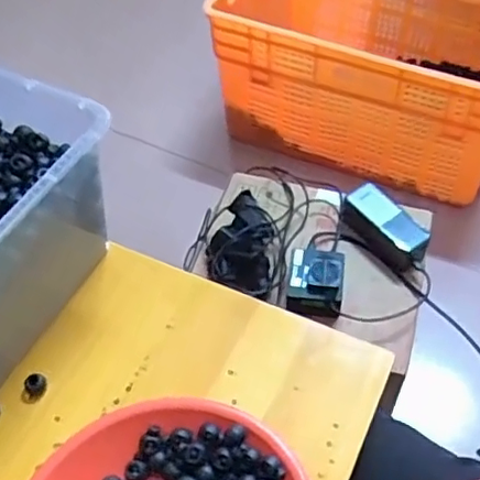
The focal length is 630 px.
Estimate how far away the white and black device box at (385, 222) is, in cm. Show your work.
Edges: (347, 194), (421, 261)
Actual size ≈ 14.2 cm
Apparent size = √((421 - 347)² + (261 - 194)²) = 100 px
Distance from the camera = focal length × actual size / apparent size = 630 × 14.2 / 100 = 89.5 cm
